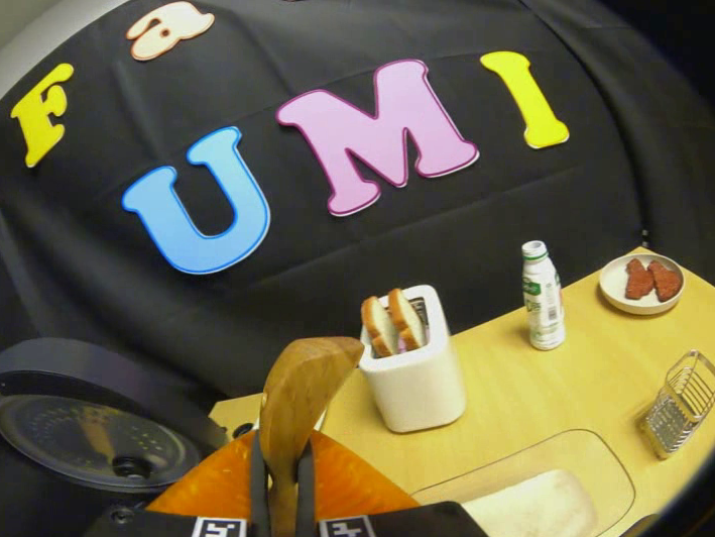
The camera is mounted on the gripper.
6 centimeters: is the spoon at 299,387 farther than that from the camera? Yes
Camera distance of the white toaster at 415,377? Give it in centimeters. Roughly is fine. Approximately 40 centimeters
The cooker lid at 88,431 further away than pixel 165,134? No
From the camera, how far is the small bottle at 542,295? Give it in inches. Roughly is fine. Approximately 18 inches
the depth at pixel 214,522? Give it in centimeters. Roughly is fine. Approximately 5 centimeters
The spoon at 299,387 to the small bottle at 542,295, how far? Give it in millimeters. Approximately 485 millimeters
